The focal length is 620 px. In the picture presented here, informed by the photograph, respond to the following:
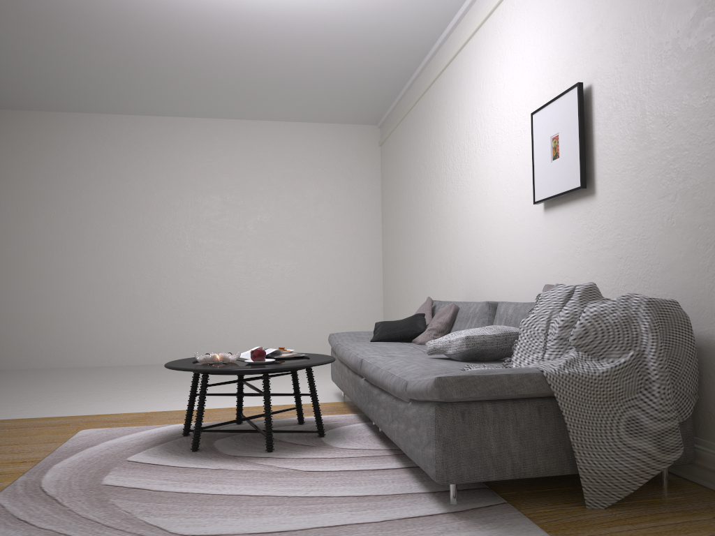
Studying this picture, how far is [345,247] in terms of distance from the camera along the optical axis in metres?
8.49

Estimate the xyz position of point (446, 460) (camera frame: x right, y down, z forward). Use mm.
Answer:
(231, 689, 2222)

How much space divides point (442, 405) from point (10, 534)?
1.52 meters

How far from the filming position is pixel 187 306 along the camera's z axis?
8.02 meters

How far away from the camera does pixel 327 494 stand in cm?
243

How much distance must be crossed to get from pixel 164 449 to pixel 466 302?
2202 millimetres

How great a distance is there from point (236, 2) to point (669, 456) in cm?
456

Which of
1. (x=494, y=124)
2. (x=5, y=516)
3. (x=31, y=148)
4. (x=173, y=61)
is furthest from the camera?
(x=31, y=148)

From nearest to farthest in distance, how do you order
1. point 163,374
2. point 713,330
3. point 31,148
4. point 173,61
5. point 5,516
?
point 5,516 → point 713,330 → point 173,61 → point 163,374 → point 31,148

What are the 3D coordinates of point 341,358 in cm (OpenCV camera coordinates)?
(-28, 63, 434)

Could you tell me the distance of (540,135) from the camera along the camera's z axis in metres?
3.76

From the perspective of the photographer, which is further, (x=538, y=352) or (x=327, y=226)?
(x=327, y=226)

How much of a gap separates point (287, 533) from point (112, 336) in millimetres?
6556

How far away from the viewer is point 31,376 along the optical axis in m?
6.79

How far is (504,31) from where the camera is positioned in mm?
4437

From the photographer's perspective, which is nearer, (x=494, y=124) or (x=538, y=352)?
(x=538, y=352)

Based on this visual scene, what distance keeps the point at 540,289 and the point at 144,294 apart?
569 centimetres

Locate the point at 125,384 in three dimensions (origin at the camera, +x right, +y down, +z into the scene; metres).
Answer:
(-2.48, 1.12, 5.96)

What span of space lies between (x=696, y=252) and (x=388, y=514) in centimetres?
161

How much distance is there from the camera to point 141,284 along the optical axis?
26.0ft

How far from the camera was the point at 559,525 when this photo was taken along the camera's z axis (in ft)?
6.87

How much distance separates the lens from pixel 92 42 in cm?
576

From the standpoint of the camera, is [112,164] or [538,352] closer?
[538,352]
